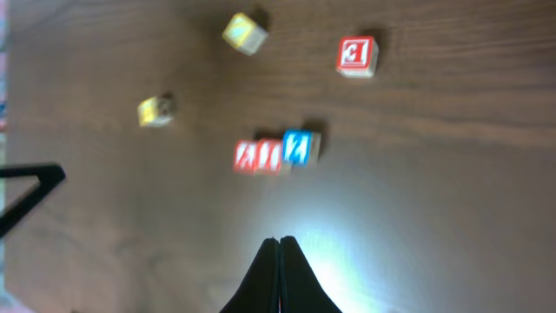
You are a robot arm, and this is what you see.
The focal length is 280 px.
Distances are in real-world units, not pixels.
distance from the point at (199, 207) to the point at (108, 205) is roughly 0.224 m
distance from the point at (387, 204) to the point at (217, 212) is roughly 0.216 m
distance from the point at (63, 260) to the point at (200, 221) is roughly 0.415 m
